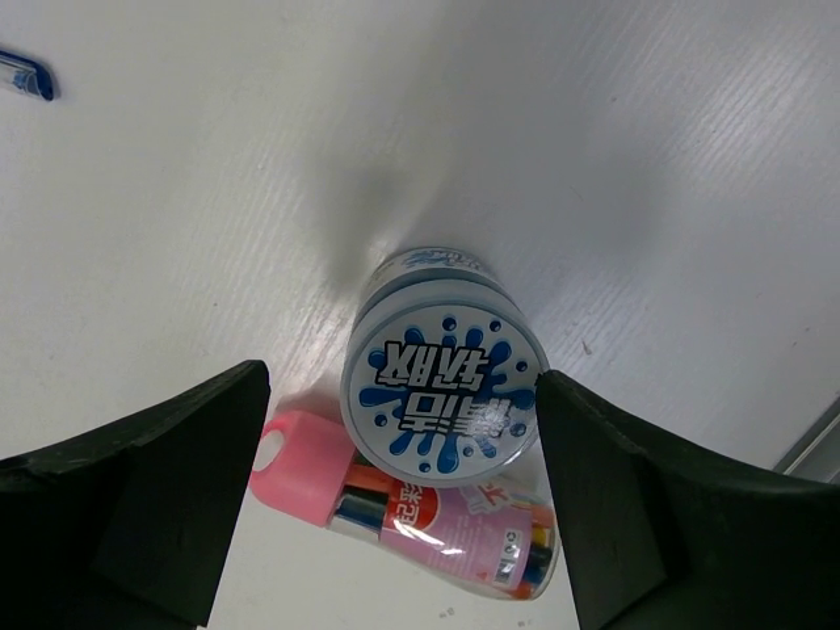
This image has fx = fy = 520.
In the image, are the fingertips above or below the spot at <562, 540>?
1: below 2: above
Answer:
2
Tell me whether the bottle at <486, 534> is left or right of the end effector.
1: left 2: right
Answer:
2
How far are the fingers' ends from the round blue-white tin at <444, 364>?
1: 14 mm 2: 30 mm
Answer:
1
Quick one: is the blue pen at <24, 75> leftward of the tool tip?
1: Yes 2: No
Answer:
1
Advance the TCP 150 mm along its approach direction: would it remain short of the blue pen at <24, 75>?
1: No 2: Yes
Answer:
1
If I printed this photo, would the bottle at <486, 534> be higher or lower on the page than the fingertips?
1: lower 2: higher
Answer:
1
